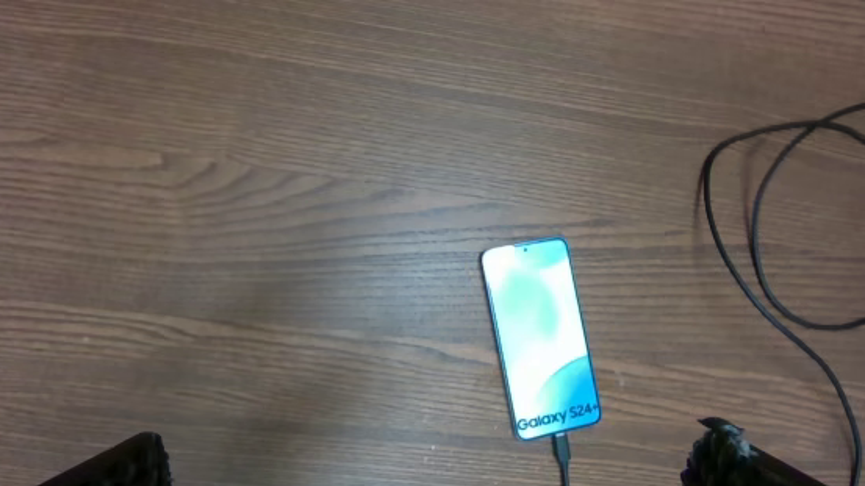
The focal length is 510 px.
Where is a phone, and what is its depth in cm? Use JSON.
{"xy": [548, 369], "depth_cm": 41.5}
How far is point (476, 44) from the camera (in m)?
0.431
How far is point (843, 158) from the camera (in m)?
0.481
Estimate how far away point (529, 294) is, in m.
0.415
